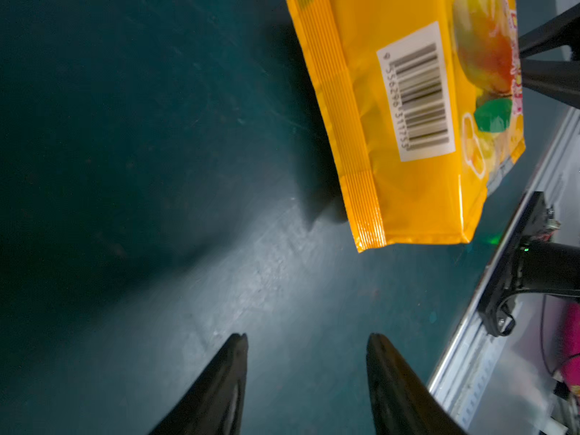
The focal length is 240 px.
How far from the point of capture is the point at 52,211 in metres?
0.10

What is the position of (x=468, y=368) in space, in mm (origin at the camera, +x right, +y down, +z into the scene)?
(225, 178, 292)

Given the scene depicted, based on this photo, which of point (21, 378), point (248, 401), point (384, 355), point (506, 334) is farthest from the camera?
point (506, 334)

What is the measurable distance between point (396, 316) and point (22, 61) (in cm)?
25.8

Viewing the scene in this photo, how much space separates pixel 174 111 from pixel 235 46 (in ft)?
0.14

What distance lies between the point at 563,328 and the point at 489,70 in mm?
691

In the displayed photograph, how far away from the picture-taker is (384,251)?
0.19 metres

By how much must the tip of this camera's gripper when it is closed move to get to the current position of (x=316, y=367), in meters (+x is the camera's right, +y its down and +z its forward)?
(0.012, 0.051, 0.078)

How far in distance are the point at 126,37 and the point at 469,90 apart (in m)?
0.14

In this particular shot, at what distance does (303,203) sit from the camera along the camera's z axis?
0.492 ft

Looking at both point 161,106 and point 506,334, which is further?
point 506,334

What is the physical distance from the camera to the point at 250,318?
0.474ft

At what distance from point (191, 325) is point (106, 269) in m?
0.05

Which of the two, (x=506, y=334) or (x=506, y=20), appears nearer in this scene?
(x=506, y=20)

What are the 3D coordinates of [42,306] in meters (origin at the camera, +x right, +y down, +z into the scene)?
(-0.095, 0.032, 0.102)

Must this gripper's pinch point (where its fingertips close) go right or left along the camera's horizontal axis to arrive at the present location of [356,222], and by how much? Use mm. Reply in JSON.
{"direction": "right", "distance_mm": 29}

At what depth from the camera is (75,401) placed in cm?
11.2

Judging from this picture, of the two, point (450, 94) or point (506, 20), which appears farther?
point (506, 20)

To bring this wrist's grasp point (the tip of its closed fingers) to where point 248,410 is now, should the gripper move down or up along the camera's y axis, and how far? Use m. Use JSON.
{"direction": "down", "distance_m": 0.061}

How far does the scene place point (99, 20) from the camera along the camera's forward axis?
0.10 metres

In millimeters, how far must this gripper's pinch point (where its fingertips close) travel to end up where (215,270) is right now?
62

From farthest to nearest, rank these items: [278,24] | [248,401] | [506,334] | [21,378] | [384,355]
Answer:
1. [506,334]
2. [248,401]
3. [278,24]
4. [21,378]
5. [384,355]

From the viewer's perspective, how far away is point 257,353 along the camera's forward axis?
15.0cm

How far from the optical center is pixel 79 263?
0.346 ft

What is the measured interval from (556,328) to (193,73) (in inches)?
29.38

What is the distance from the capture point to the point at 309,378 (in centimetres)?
17.2

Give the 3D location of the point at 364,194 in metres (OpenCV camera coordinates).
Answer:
(0.040, -0.011, 0.125)
